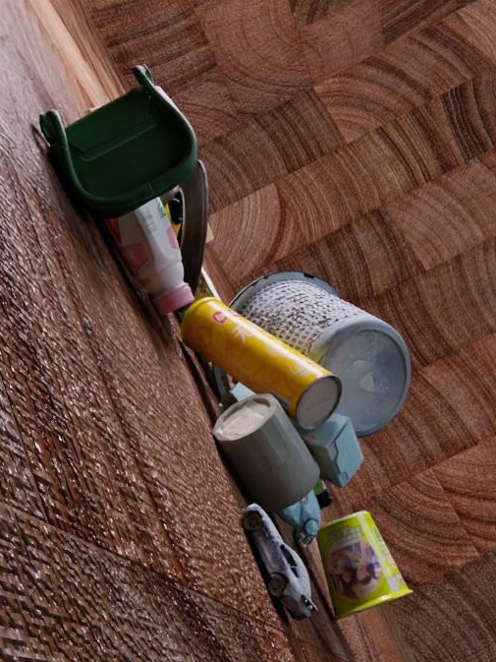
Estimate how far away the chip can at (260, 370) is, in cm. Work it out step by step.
Opposite edges: (186, 308), (334, 413)
Physical span across the line of sight ≈ 21.2 cm
Span in the image = √((334 − 186)² + (413 − 308)²) = 181 px
Focal length ≈ 900 px
Depth = focal length × physical span / span in the image = 900 × 21.2 / 181 = 105.4 cm
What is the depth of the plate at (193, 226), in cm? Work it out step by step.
Opposite edges: (198, 162), (192, 291)
Physical span across the line of sight ≈ 15.2 cm
Span in the image = √((198 − 192)² + (291 − 162)²) = 129 px
Depth = focal length × physical span / span in the image = 900 × 15.2 / 129 = 106.0 cm
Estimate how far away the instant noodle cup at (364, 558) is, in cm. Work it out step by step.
Opposite edges: (344, 516), (375, 605)
Physical span across the line of sight ≈ 12.8 cm
Span in the image = √((375 − 344)² + (605 − 516)²) = 94 px
Depth = focal length × physical span / span in the image = 900 × 12.8 / 94 = 122.6 cm
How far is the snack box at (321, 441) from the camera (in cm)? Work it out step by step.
Opposite edges: (239, 382), (359, 468)
Physical span across the line of sight ≈ 17.6 cm
Span in the image = √((359 − 239)² + (468 − 382)²) = 148 px
Depth = focal length × physical span / span in the image = 900 × 17.6 / 148 = 107.0 cm
